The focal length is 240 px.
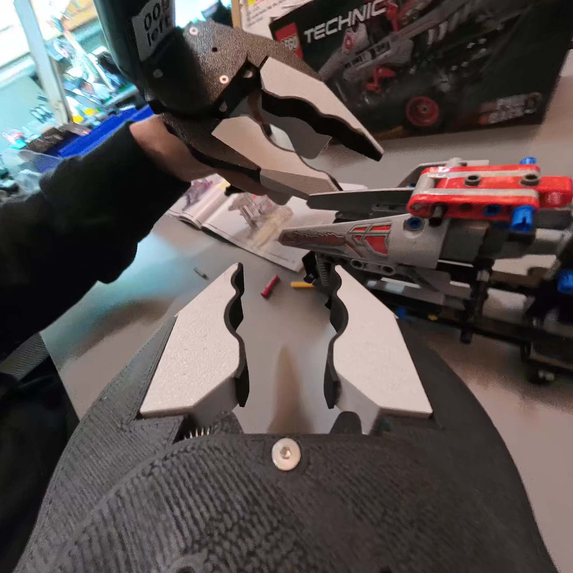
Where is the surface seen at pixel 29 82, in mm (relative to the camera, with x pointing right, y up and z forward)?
(-4306, 3424, 4035)

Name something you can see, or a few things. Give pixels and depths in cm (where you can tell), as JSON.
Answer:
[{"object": "small red pin", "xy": [269, 286], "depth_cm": 22.3}, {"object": "small yellow pin", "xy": [302, 284]}, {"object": "lego model", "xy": [449, 235], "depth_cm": 10.0}, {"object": "open booklet", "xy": [235, 217], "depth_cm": 31.8}]

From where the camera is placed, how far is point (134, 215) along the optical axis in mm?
234

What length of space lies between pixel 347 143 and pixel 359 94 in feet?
0.529

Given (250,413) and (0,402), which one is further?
(0,402)

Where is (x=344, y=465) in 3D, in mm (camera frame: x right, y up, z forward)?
(12, -36, 48)

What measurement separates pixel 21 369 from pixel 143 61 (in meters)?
0.411

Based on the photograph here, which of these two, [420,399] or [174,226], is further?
[174,226]

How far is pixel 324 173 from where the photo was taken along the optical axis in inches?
6.17

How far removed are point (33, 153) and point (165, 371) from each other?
1.064 metres

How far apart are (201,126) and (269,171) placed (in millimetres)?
54

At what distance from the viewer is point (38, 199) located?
21.5cm

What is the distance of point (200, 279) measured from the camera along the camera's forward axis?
280mm

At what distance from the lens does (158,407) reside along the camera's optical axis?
0.202 feet

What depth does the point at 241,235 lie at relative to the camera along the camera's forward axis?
0.299 m

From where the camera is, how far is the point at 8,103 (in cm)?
389.4

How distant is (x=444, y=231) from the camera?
0.098 metres

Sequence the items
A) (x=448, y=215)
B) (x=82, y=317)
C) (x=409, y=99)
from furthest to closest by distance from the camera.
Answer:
(x=82, y=317), (x=409, y=99), (x=448, y=215)
